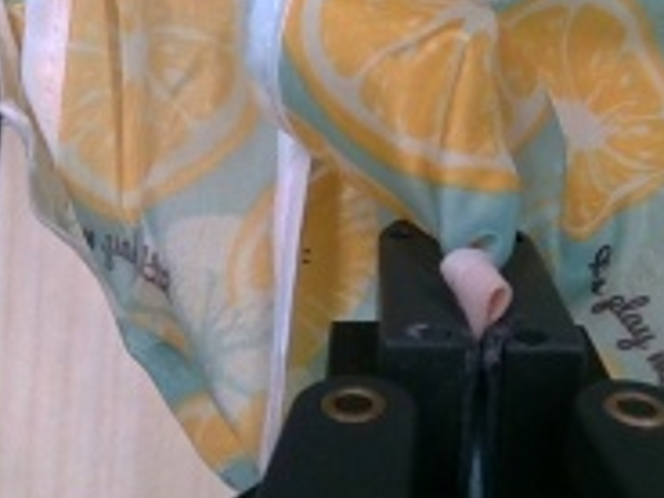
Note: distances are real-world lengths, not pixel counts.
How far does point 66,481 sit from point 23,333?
32mm

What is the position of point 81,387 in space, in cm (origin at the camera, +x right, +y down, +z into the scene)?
(-5.0, 2.7, 15.9)

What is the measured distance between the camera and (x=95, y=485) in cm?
15.2

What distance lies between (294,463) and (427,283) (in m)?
0.030

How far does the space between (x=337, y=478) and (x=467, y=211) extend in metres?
0.039

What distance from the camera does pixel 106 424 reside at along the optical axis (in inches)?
6.17

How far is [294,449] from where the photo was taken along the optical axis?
0.065 meters

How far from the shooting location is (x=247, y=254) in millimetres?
118

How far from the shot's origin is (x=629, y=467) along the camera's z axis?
61mm

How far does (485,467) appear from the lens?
7.9cm

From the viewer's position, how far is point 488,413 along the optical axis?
3.04 inches

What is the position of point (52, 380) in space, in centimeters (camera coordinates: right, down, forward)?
(-5.5, 2.6, 16.0)

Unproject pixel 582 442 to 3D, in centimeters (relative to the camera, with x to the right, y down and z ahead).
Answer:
(2.1, 1.6, 6.6)

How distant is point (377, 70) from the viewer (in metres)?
0.092

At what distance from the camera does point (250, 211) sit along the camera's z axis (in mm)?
119
